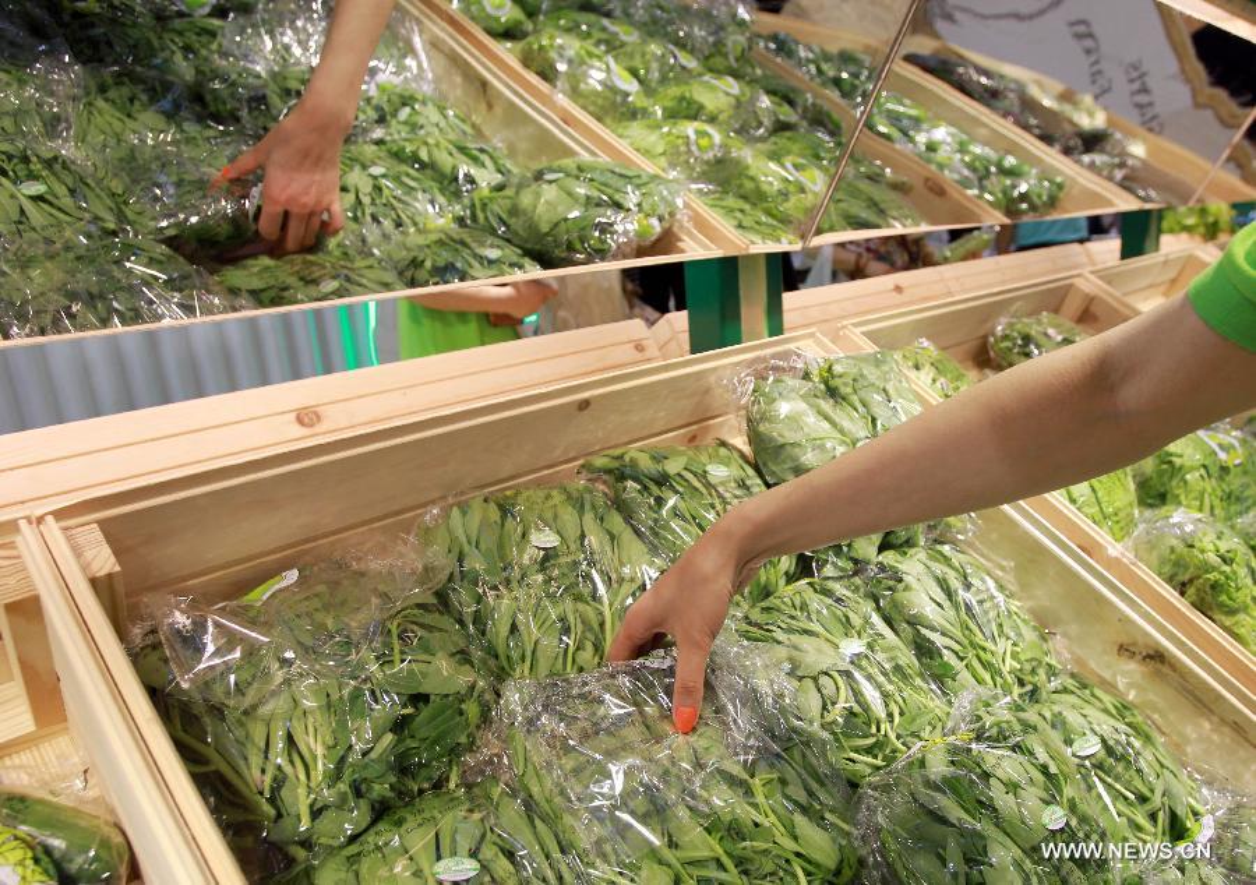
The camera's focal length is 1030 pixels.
<question>What depth would a depth sensor at the camera report for the plastic-wrapped leafy greens at (674, 781) (cm)? Answer in JSON.</question>
<answer>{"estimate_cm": 72.1}</answer>
